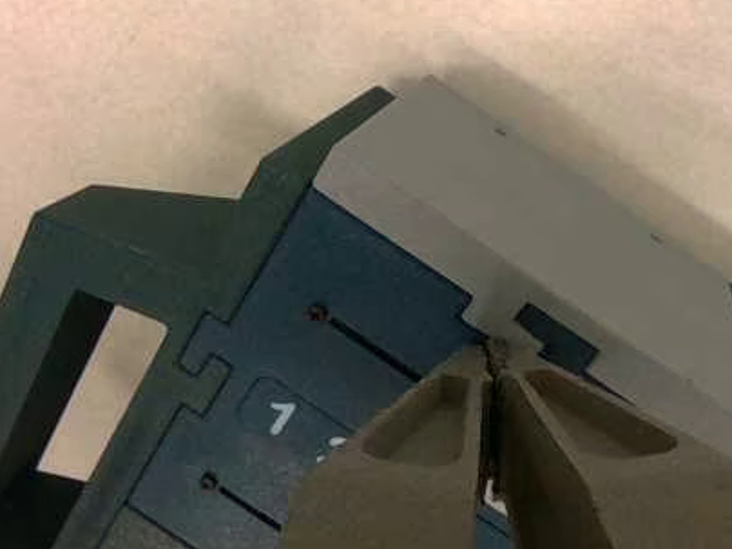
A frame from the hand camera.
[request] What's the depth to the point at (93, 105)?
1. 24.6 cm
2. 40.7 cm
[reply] 1
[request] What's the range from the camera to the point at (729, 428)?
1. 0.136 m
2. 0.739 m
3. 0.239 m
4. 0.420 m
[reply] 1
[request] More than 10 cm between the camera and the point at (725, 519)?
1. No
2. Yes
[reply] 1
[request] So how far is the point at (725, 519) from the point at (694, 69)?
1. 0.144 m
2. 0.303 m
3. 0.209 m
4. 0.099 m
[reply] 1
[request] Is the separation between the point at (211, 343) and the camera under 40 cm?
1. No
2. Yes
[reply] 2
